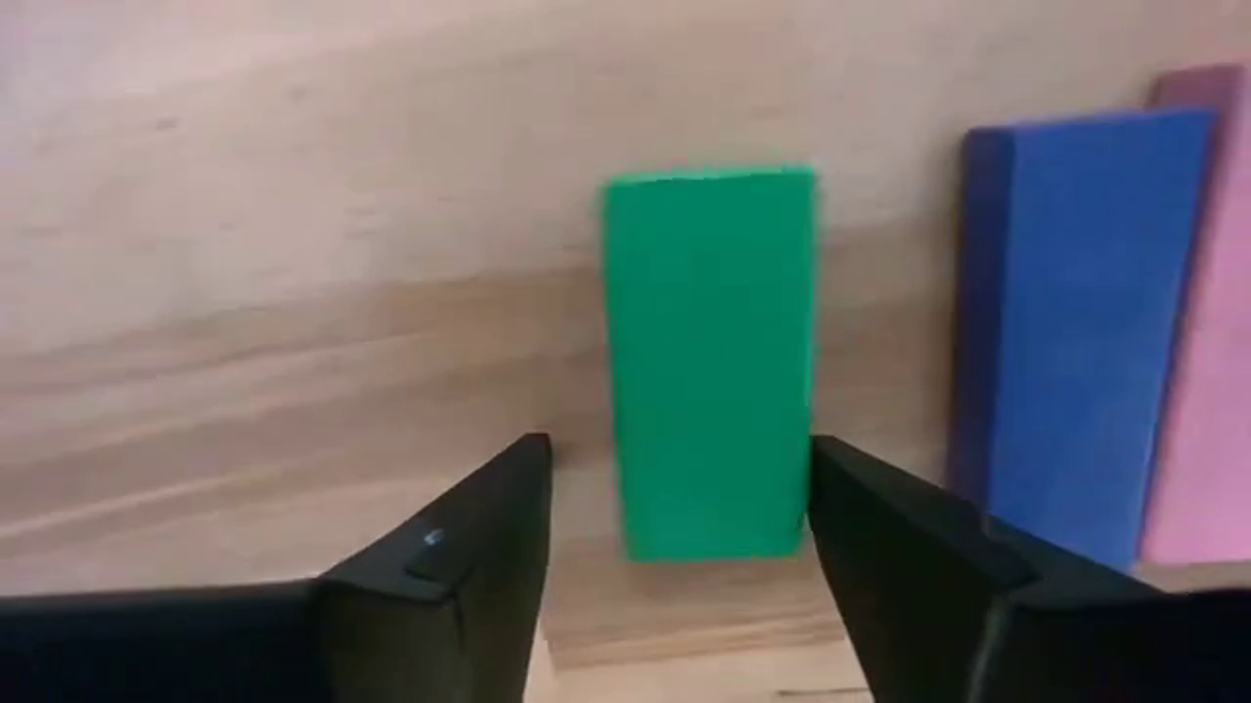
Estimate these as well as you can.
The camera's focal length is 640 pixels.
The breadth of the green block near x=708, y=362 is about 2.9 cm.
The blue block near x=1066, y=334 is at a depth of 9.0 cm.
